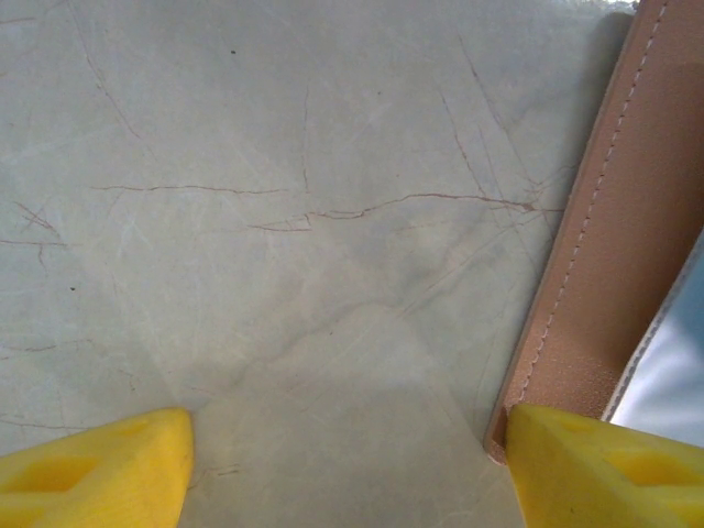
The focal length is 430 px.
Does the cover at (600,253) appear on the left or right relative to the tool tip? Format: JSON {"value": "right"}
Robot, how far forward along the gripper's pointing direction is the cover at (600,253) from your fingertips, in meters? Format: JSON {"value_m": 0.014}
